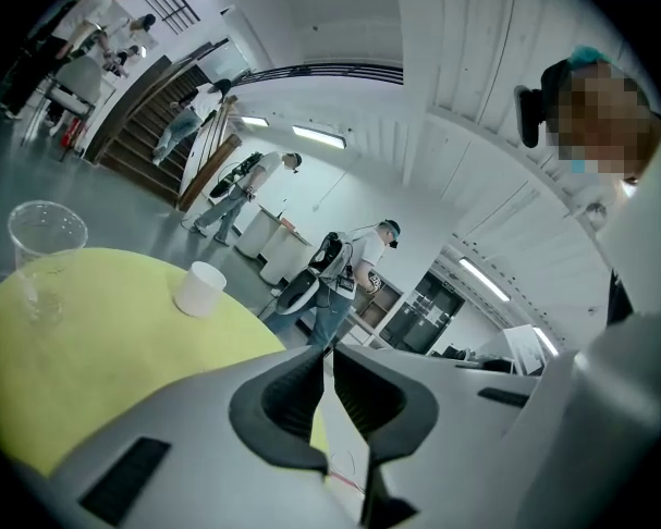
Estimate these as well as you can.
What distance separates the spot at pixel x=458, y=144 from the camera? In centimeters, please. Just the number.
123.6
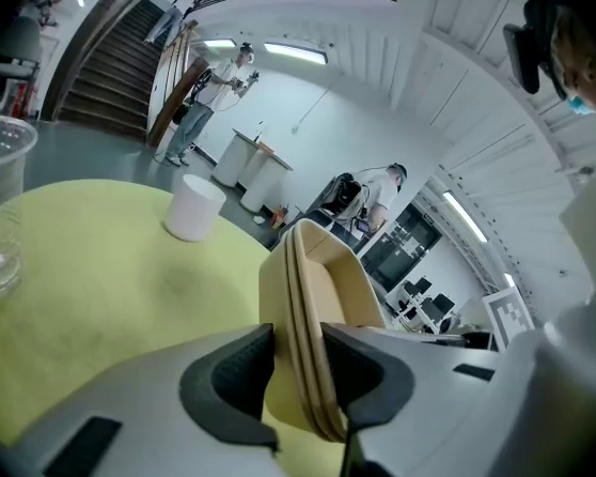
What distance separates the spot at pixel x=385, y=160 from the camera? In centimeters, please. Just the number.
183.8
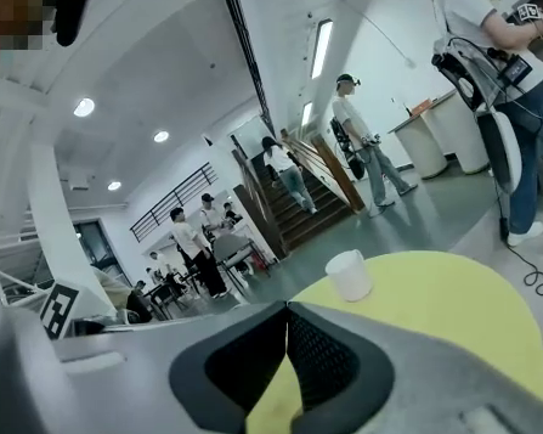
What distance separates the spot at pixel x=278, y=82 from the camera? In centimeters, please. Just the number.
257.9
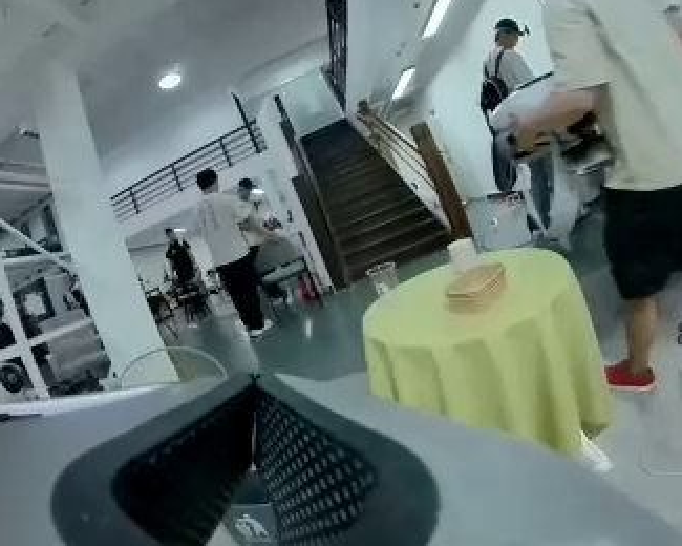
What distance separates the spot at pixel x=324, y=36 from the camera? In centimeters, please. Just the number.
651.8
